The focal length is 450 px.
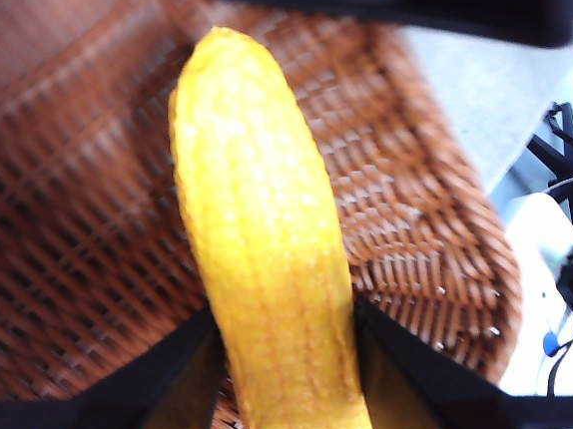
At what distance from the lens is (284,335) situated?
4.30 inches

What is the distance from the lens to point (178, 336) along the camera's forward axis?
10.3cm

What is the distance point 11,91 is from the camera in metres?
0.165

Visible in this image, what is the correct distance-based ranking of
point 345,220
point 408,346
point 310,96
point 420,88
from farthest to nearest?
point 345,220 > point 310,96 > point 420,88 > point 408,346

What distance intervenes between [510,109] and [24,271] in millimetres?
371

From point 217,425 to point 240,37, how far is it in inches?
6.08

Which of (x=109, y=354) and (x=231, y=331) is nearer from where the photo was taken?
(x=231, y=331)

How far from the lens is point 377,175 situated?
0.197 metres

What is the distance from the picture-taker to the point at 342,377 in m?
0.114

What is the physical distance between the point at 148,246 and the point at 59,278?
0.108 ft

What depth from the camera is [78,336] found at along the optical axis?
16.7 cm

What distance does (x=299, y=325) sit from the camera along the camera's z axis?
0.109 metres

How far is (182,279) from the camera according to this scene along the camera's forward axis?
7.30 inches

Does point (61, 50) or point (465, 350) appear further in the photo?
point (465, 350)

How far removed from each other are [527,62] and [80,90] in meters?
0.379

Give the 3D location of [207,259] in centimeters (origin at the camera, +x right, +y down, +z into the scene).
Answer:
(-1.9, 1.1, 10.7)

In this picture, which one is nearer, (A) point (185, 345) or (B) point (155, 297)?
(A) point (185, 345)

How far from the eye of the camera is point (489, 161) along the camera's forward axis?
0.359 m

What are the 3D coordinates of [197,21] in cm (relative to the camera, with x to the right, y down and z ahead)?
(-3.5, -7.5, 17.9)

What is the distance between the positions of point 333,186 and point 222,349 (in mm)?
108

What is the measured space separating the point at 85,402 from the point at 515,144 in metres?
0.394

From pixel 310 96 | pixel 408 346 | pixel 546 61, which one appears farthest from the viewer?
pixel 546 61

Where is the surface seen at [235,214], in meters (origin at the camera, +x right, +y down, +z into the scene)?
(-0.012, 0.000, 0.103)
